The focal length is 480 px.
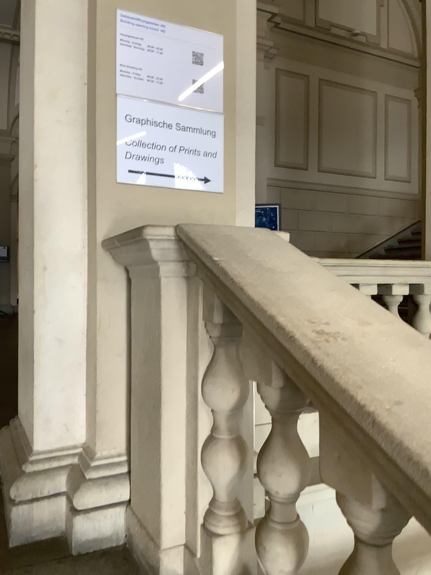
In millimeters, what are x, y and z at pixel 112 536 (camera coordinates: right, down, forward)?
(-338, 844, 1585)

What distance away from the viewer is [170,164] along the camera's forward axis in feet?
5.81

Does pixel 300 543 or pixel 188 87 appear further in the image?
pixel 188 87

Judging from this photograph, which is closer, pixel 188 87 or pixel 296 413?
pixel 296 413

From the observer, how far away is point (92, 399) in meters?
1.74

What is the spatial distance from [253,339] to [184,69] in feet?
3.96

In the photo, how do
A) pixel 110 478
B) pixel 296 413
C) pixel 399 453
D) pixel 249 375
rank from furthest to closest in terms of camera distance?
pixel 110 478, pixel 249 375, pixel 296 413, pixel 399 453

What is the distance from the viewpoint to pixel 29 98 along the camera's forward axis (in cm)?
172

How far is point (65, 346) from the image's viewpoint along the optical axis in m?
1.75

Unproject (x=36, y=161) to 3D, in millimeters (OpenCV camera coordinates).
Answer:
(-629, -420, 1689)

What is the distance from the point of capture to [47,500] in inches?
63.8

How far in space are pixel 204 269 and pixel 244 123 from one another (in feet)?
3.83

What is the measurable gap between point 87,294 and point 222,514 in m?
0.91

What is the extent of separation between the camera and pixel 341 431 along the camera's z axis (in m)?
0.76

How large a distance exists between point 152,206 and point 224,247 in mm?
675

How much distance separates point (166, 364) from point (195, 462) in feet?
0.92

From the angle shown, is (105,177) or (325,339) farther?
(105,177)

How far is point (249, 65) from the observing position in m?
2.08

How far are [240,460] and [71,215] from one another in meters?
1.04

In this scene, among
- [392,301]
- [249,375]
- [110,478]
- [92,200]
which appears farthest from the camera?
[392,301]

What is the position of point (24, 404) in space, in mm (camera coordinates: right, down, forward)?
(-677, 439, 1711)

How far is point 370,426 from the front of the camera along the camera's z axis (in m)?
0.63

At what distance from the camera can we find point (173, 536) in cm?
135
